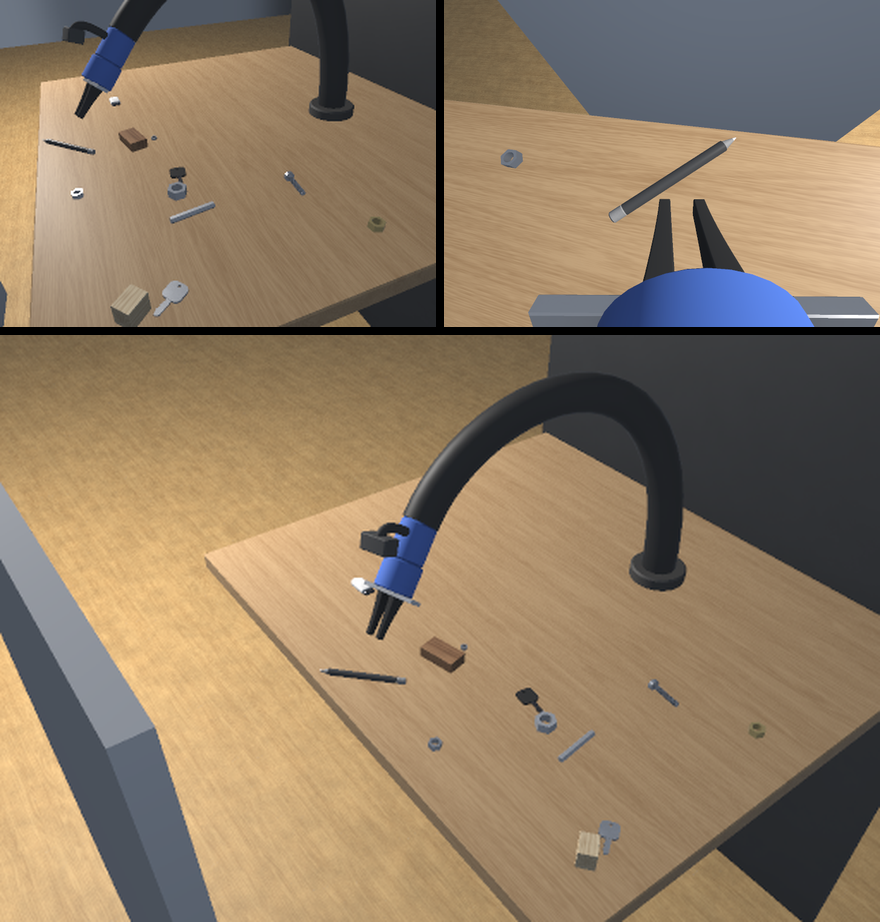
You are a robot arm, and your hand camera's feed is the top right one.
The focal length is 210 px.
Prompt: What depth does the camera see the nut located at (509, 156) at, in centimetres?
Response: 21 centimetres.

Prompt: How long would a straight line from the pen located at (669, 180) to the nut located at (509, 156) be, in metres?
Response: 0.16 metres.

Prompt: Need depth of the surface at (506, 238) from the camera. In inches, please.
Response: 7 inches.

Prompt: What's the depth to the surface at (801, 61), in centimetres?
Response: 46 centimetres.

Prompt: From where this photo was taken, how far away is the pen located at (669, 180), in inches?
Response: 7 inches.

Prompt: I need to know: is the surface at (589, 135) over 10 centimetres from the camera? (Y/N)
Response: Y.

